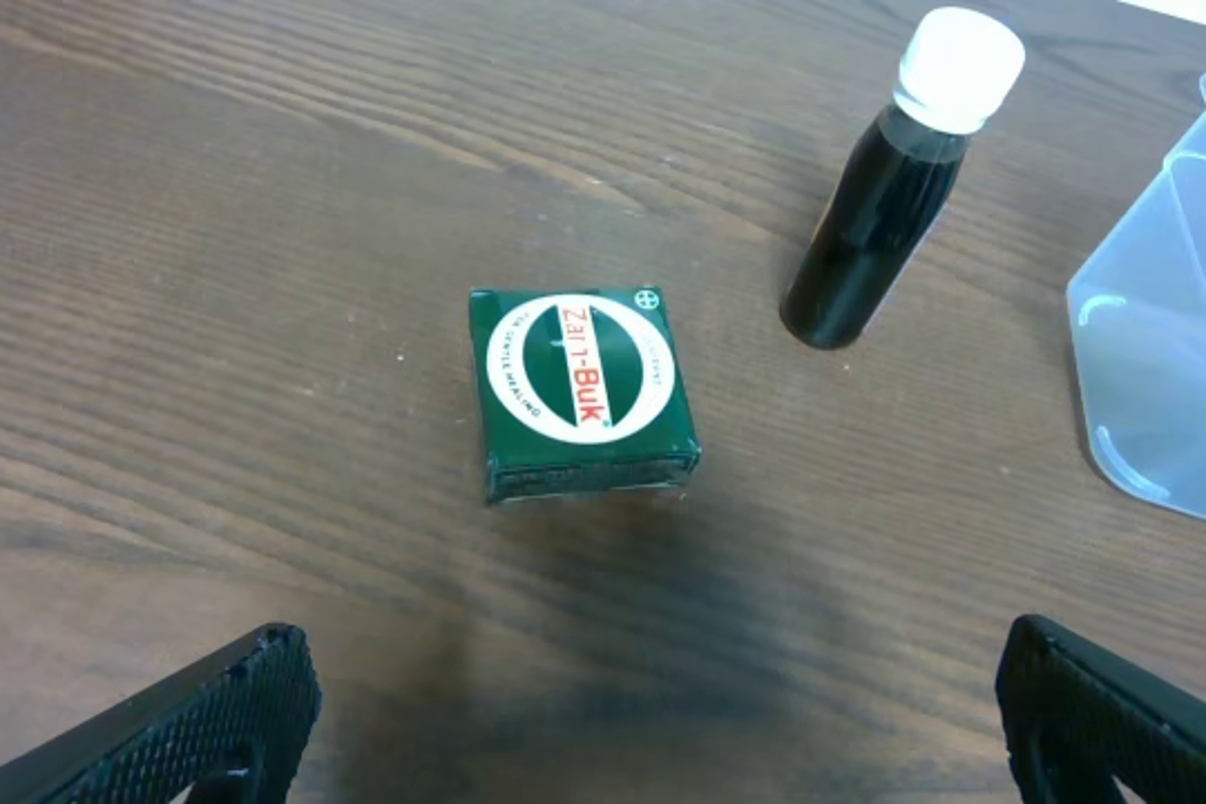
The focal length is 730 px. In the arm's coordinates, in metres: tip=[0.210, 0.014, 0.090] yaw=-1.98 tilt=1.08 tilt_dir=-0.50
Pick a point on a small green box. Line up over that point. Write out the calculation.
Small green box: at (586, 420)
Spot straight below the gripper: (557, 778)
Gap right in the image ≈ -0.001 m
Gap up in the image ≈ 0.088 m
Image right, in the arm's axes = (cos(yaw), sin(yaw)) = (cos(-1.98), sin(-1.98)) = (-0.398, -0.917)
Image up, in the arm's axes = (-sin(yaw), cos(yaw)) = (0.917, -0.398)
Move = gap right × image right + gap up × image up = -0.001 × (-0.398, -0.917) + 0.088 × (0.917, -0.398) = (0.081, -0.034) m
New position = tip + move = (0.210, 0.014) + (0.081, -0.034) = (0.291, -0.020) m
Length of the move = √(0.081² + (-0.034)²) = 0.088 m
Lined up already (within 0.02 m)? 0.088 ≥ 0.02, so no
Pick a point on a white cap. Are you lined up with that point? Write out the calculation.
White cap: at (963, 56)
Spot straight below the gripper: (557, 778)
Gap right in the image ≈ 0.087 m
Gap up in the image ≈ 0.161 m
Image right, in the arm's axes = (cos(yaw), sin(yaw)) = (cos(-1.98), sin(-1.98)) = (-0.398, -0.917)
Image up, in the arm's axes = (-sin(yaw), cos(yaw)) = (0.917, -0.398)
Move = gap right × image right + gap up × image up = 0.087 × (-0.398, -0.917) + 0.161 × (0.917, -0.398) = (0.113, -0.144) m
New position = tip + move = (0.210, 0.014) + (0.113, -0.144) = (0.323, -0.130) m
Length of the move = √(0.113² + (-0.144)²) = 0.183 m
Lined up (within 0.02 m)? 0.183 ≥ 0.02, so no
